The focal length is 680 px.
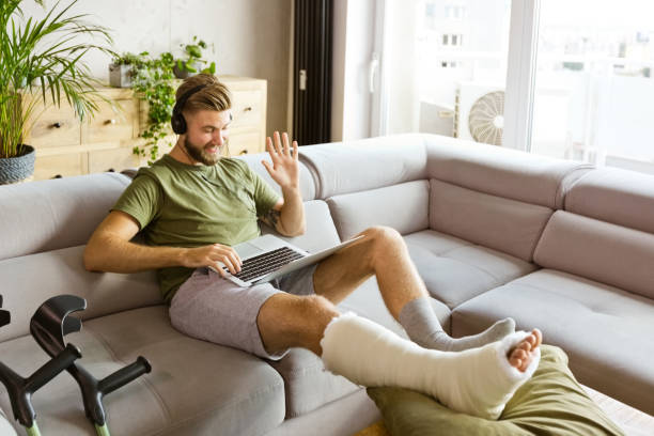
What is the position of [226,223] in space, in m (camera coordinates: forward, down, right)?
(2.14, 0.02, -0.32)

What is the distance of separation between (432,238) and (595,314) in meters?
0.85

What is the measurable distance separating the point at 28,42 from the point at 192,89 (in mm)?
1220

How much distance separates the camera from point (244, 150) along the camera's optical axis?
13.4 ft

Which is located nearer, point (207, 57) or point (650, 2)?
point (650, 2)

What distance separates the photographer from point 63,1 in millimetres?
3672

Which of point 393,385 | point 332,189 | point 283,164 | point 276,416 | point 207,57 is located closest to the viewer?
point 393,385

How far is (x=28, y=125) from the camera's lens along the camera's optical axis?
3.25 m

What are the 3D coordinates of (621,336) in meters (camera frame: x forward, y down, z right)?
(2.07, 0.36, 0.89)

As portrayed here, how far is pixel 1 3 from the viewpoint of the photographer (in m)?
2.82

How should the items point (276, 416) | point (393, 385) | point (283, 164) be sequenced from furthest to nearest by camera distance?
point (283, 164) > point (276, 416) > point (393, 385)

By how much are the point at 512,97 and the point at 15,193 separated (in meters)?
2.56

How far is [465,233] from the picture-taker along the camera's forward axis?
9.58 feet

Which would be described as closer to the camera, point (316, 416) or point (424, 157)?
point (316, 416)

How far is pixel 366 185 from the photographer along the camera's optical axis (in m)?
2.86

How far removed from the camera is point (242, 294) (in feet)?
6.18

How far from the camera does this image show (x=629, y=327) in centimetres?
213

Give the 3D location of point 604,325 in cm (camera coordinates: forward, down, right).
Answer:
(213, 34, 87)

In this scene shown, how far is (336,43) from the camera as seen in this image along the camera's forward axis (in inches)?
173

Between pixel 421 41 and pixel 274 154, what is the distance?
231 centimetres

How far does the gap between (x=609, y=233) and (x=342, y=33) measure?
2.39 m

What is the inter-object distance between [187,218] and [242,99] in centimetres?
207

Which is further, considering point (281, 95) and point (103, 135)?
point (281, 95)
